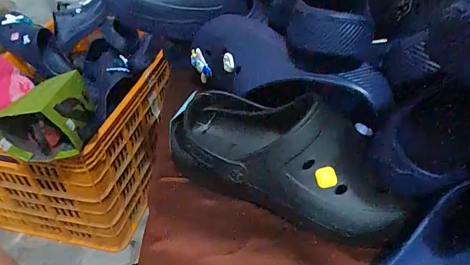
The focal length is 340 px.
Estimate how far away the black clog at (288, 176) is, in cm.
36.0
